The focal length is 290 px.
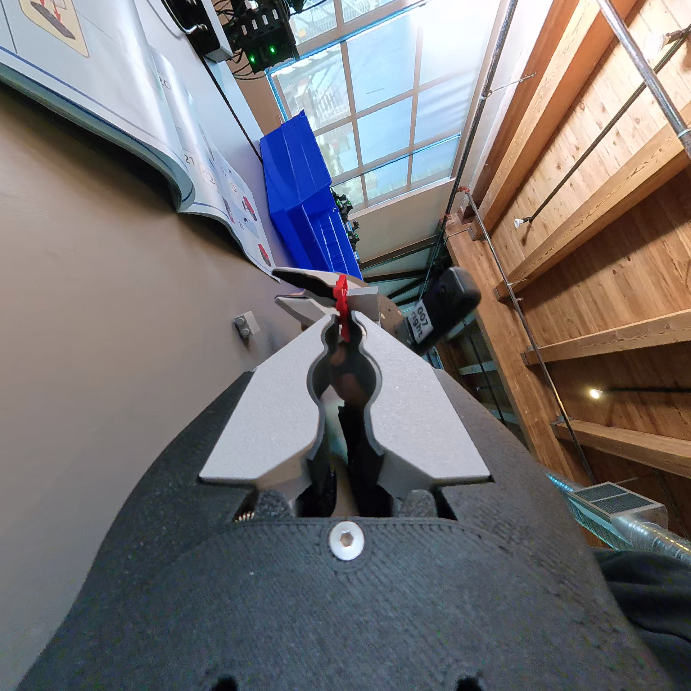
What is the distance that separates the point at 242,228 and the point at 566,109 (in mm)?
4135

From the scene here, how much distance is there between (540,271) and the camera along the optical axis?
13.097ft

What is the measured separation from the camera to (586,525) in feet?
10.70

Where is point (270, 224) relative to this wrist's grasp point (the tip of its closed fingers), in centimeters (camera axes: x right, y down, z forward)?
(-11.1, -16.3, 27.6)

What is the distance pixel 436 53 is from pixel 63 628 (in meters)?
3.97

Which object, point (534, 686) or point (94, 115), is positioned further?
point (94, 115)

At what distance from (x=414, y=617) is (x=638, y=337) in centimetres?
369.9

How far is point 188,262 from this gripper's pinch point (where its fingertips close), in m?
0.10

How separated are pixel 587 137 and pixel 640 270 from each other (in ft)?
4.53

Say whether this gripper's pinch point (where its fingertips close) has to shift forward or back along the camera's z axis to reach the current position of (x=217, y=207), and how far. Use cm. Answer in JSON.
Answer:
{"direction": "forward", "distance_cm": 5.1}

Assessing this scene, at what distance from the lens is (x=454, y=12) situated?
244.5 cm

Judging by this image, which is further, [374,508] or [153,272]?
[374,508]

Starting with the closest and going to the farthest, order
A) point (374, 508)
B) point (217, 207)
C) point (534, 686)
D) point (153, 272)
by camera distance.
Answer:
point (534, 686) < point (153, 272) < point (217, 207) < point (374, 508)

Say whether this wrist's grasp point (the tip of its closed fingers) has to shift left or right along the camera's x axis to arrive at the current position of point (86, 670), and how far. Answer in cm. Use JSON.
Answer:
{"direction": "left", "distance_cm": 3.4}

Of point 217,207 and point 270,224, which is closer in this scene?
point 217,207

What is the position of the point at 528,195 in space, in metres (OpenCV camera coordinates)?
(2.460, -2.011, 3.889)

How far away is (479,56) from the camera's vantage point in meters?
2.84

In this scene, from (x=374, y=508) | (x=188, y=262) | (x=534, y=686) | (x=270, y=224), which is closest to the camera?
(x=534, y=686)

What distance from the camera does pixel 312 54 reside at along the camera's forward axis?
2.39 metres

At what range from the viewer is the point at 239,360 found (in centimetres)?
19.8

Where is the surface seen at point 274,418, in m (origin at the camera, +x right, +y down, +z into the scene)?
(-0.019, 0.020, 0.078)

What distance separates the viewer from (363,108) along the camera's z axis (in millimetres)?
3036

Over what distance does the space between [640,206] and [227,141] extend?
362.0 cm

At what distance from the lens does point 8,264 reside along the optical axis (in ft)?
0.27

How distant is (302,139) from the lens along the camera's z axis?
503 millimetres

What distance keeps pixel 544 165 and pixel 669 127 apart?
174.1 centimetres

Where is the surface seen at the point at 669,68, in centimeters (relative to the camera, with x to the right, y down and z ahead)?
(228.0, -194.6, 203.9)
